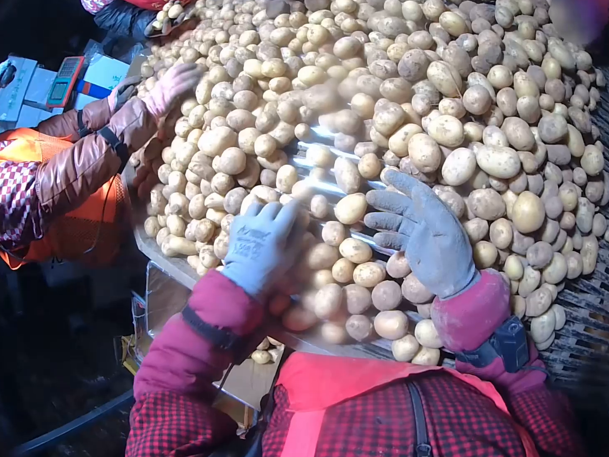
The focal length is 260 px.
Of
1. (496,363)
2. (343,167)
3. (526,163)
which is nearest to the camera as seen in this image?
(496,363)

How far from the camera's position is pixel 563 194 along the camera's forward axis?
0.210 metres

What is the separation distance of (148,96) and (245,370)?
0.728 metres

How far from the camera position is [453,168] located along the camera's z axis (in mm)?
274

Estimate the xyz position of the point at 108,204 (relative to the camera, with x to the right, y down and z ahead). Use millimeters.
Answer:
(-506, -60, 509)

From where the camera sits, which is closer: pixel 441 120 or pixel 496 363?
pixel 496 363

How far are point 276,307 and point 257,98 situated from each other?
1.252ft

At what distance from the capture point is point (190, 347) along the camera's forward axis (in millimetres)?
265

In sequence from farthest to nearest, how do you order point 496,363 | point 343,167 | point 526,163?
point 343,167, point 526,163, point 496,363

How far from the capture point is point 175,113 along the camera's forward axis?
0.480 m

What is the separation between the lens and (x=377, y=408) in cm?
15.6

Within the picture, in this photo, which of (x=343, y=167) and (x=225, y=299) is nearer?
(x=225, y=299)

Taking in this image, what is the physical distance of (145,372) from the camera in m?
0.238

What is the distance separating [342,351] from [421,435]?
267 millimetres

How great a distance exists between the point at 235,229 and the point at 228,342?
0.488 ft

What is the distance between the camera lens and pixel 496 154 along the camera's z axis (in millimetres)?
239

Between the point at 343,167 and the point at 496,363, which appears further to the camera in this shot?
the point at 343,167

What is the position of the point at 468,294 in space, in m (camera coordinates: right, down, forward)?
(0.172, 0.071, 0.225)

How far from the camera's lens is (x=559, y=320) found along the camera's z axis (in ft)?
0.773

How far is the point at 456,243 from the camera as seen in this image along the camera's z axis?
0.220 meters

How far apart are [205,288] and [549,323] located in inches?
19.82

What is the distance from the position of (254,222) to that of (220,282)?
8.9 centimetres

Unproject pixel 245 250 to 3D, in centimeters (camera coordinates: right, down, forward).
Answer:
(-7.5, 2.8, 32.1)
